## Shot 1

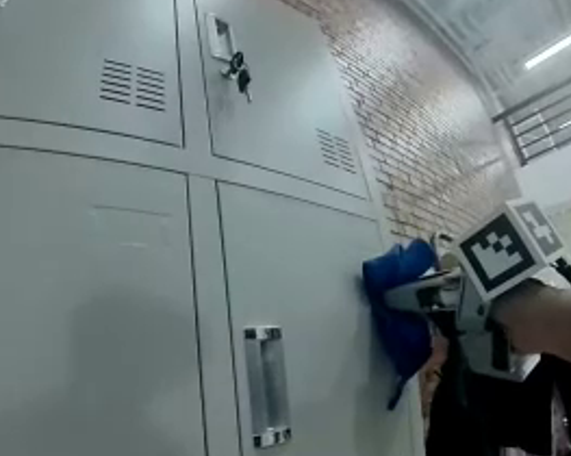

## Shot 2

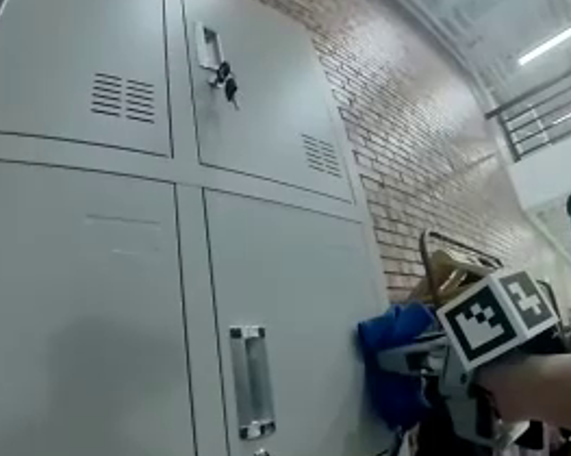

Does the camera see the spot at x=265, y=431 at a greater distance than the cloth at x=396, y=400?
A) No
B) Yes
A) No

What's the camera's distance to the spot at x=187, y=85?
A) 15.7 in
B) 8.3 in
A) 15.7 in

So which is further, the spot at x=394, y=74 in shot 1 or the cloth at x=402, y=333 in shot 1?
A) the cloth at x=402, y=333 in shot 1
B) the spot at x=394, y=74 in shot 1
B) the spot at x=394, y=74 in shot 1

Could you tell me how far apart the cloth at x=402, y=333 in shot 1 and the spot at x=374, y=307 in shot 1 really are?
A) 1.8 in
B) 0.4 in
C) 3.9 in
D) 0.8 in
A) 1.8 in

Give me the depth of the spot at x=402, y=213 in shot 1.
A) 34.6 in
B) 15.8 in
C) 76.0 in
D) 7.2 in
C) 76.0 in

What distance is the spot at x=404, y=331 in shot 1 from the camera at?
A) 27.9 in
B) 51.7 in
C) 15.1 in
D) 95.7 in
C) 15.1 in

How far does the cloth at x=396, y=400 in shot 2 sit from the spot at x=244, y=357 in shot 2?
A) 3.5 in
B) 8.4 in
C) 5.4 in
B) 8.4 in

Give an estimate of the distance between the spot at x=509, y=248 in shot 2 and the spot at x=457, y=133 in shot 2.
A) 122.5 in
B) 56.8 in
B) 56.8 in

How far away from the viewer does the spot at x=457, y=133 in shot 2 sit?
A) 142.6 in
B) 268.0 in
A) 142.6 in

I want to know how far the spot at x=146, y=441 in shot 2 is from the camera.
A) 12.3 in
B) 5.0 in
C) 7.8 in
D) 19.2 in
C) 7.8 in

